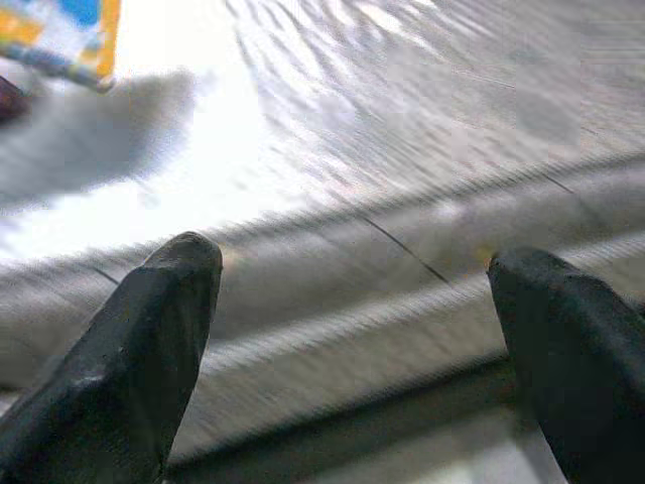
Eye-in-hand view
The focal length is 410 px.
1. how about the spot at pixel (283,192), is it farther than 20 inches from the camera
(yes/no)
No.
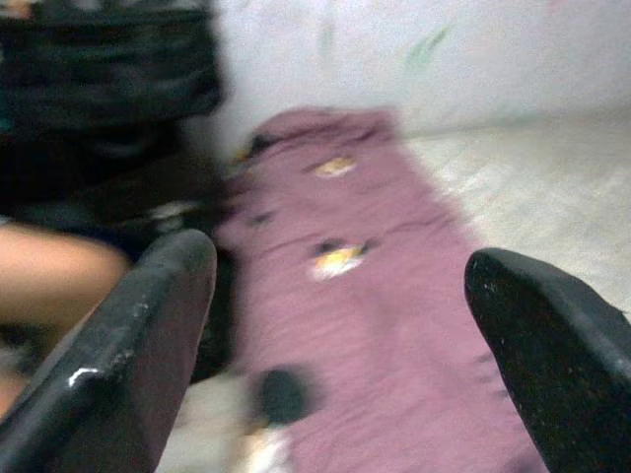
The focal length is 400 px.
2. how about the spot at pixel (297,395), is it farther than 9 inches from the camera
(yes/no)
Yes.
